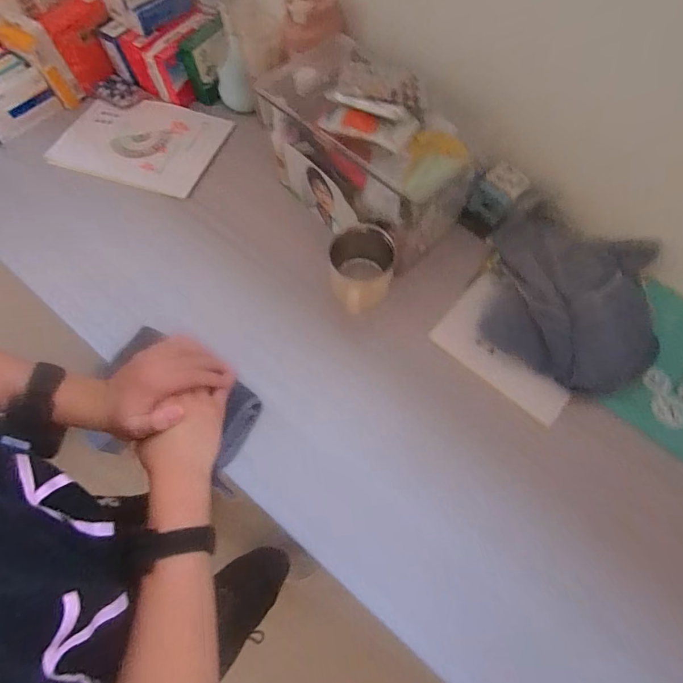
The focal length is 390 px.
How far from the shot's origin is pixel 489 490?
0.44 m

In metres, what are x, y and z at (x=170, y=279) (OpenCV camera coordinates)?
(-0.243, -0.088, 0.555)

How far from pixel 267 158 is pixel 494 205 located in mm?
352

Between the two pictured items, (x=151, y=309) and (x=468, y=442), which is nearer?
(x=468, y=442)

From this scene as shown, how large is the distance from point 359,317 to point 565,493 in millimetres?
318

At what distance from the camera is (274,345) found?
52.1 centimetres

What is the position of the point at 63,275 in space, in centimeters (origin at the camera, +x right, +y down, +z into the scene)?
(-39.2, -9.4, 55.2)

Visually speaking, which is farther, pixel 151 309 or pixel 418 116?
pixel 151 309

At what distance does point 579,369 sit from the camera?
1.476 ft

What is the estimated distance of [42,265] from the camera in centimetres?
56.0

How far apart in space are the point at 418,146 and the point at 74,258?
0.50 meters

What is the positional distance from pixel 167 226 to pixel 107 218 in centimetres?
9.1

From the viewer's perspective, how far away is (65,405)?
0.39 m

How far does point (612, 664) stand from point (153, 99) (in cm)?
97.0

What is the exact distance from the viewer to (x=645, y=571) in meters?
0.41

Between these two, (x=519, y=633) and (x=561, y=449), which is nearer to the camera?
(x=519, y=633)

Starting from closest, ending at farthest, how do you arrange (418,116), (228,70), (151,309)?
(418,116)
(151,309)
(228,70)

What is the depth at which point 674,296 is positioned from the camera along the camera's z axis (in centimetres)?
51.0

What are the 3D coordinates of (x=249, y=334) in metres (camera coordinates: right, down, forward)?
(-0.124, -0.009, 0.527)

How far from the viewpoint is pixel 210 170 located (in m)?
0.61

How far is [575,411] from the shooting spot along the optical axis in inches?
18.29

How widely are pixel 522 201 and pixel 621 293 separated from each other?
168 mm

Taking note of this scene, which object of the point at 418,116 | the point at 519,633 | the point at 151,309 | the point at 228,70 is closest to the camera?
the point at 519,633
